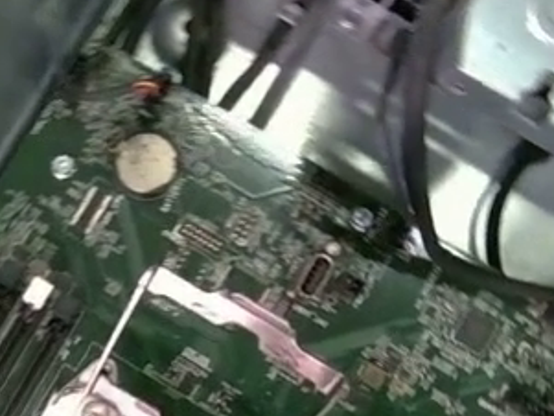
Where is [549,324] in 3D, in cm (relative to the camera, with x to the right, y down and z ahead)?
(9.0, 4.0, 25.9)

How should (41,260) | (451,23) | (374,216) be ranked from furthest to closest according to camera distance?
1. (374,216)
2. (41,260)
3. (451,23)

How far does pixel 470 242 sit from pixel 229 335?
0.311 feet

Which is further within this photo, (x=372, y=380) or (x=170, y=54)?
(x=170, y=54)

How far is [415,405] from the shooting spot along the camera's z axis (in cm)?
24.6

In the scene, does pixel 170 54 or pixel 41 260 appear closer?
pixel 41 260

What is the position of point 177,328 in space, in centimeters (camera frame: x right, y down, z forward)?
(-3.3, 4.0, 23.6)

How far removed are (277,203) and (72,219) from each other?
68mm

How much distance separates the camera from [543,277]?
27.5cm

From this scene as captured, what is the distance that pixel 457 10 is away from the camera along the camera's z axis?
18.7 centimetres

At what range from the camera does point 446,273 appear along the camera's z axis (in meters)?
0.26

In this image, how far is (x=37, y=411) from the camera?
22.2 centimetres

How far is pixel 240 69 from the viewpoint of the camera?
0.27 m

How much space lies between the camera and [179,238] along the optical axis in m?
0.24

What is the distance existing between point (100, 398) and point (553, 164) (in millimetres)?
181

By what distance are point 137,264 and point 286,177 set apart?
58 mm

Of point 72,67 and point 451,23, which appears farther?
point 72,67

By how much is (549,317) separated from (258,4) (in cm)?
15.0

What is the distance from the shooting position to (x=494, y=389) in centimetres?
25.2

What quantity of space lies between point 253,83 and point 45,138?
7.8 cm

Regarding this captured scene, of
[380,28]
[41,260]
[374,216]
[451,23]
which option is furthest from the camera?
[380,28]

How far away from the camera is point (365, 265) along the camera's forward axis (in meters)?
0.25

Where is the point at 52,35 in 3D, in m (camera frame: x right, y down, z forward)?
(-0.069, -0.053, 0.223)
